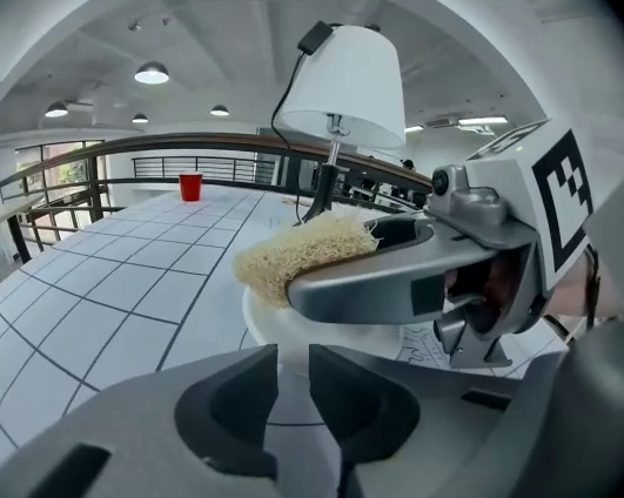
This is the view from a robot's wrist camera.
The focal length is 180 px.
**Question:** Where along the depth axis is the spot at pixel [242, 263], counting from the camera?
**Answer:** Approximately 10.0 cm.

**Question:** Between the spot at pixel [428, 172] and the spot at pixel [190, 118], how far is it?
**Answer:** Approximately 751.0 cm.

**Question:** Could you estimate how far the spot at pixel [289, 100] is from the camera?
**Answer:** Approximately 21.0 cm.

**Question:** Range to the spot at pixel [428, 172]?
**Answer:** Approximately 505.6 cm.

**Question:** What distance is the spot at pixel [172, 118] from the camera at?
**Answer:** Approximately 367.4 cm.

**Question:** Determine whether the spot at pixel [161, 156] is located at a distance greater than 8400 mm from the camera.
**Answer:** No.

